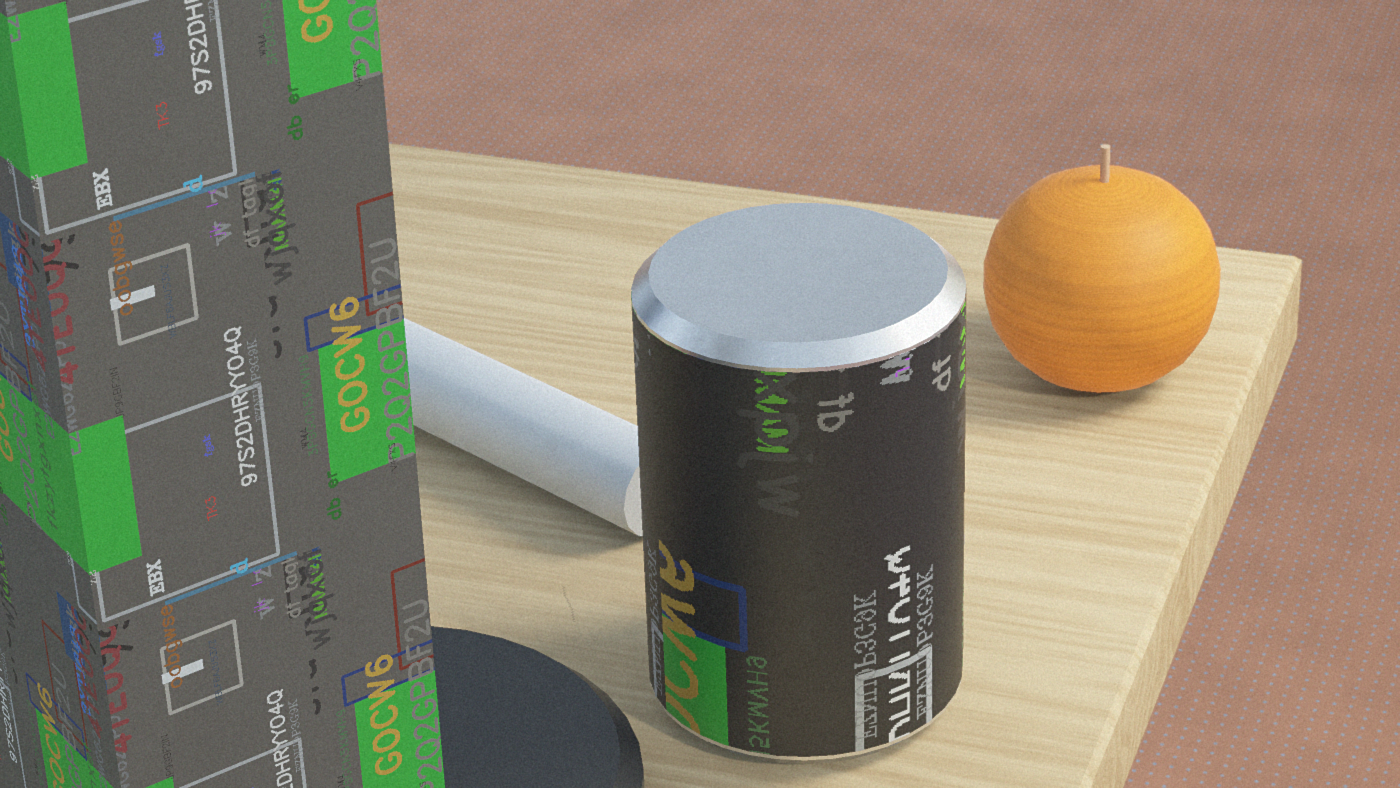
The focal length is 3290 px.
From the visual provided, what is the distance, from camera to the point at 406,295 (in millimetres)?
955

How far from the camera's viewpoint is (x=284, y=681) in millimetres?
493

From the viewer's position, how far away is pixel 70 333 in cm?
44.7

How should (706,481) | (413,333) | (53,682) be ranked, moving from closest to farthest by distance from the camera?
(53,682), (706,481), (413,333)

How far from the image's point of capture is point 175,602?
0.475 m

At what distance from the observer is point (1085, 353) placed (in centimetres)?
86.6

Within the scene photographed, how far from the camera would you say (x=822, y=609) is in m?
0.726

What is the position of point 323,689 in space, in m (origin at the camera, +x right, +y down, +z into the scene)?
(-0.057, 0.045, 0.498)

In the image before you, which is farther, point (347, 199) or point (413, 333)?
point (413, 333)

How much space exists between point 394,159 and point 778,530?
354mm

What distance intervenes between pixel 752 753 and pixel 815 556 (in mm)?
56

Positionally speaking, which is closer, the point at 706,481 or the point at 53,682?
the point at 53,682

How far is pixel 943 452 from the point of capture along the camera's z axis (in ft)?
2.378

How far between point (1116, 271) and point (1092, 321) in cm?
1.5

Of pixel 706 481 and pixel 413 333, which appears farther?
pixel 413 333

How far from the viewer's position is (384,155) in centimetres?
46.6

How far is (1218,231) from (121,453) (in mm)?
1889

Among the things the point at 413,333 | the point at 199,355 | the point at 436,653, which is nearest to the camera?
the point at 199,355

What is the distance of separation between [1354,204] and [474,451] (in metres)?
1.556

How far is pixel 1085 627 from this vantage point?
79.6 cm

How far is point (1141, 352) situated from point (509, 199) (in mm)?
230

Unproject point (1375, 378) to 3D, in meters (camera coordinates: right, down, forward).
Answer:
(0.432, -0.010, 2.108)

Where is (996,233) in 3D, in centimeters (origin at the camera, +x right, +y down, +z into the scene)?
(8.0, -4.3, 88.4)
